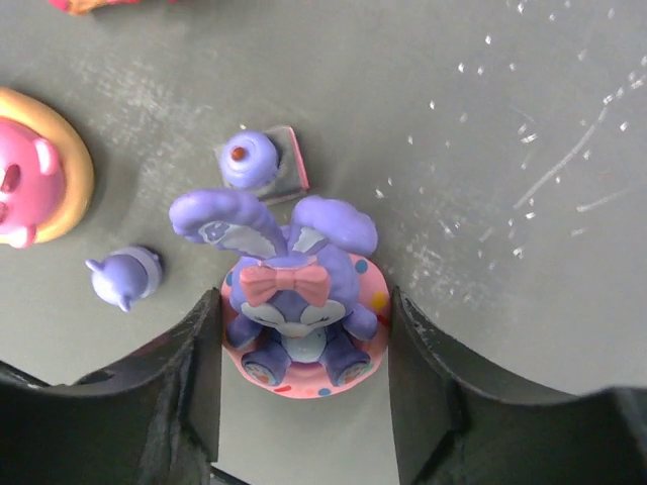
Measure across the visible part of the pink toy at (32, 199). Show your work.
True size ≈ 3.5 cm
Endpoints: (32, 131), (32, 243)
Apparent size = 243 − 131 = 112 px
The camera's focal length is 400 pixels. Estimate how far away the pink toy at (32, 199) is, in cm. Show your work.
Distance = focal length × true size / apparent size = 400 × 3.5 / 112 = 12.5 cm
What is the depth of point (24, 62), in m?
0.141
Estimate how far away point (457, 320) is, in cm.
15.4
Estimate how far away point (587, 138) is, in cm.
14.1
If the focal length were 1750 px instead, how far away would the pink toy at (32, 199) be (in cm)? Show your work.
Distance = focal length × true size / apparent size = 1750 × 3.5 / 112 = 54.7 cm
